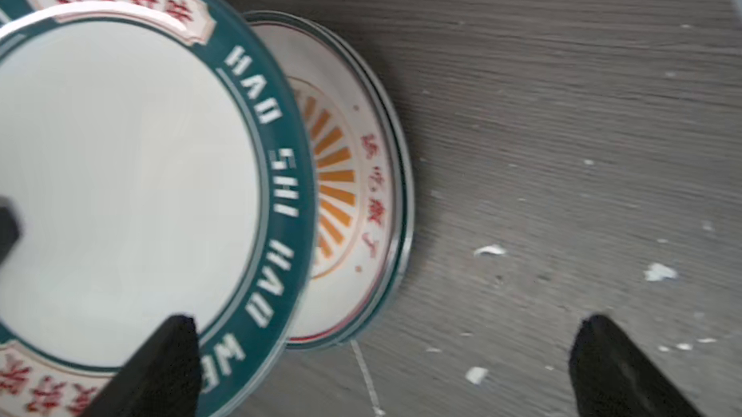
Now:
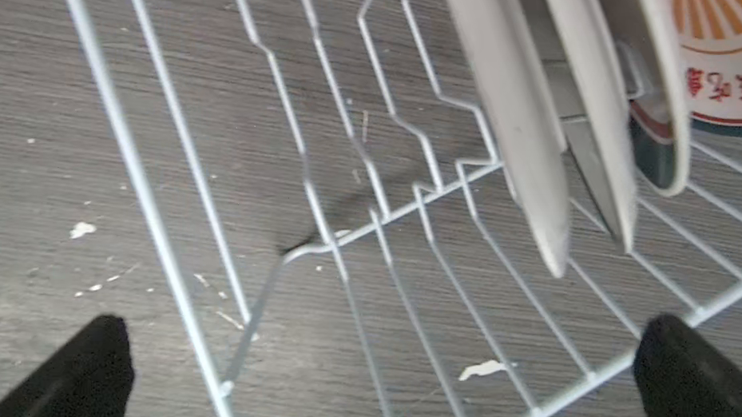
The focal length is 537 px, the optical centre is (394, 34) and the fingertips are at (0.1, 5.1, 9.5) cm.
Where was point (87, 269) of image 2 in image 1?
[671, 322]
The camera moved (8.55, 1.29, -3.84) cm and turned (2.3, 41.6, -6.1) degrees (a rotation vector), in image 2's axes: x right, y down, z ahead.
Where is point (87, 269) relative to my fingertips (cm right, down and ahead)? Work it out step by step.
Match in image 1: (671, 322)
Lens distortion: small
Corrected for the turn = (671, 322) rotated by (-2.3, -41.6, 6.1) degrees = (227, 336)
Parallax in x = 227 - 87 = 140 px
Pixels from centre = 227 - 394 = -167 px
Depth = (focal length · move right - pixels from centre · move ahead) / parallax = (537 · 8.55 - (-167) · (-3.84)) / 140 = (4591.35 - 641.28) / 140 = 3950.07 / 140 = 28.2 cm
Right of the camera ≈ -16.1 cm
Down from the camera ≈ 11.5 cm
Offset = (right, down, depth) - fingertips = (-16.1, 11.5, 28.2) - (0.1, 5.1, 9.5) = (-16.2, 6.4, 18.7) cm
Would closing now pinch that exact spot? no
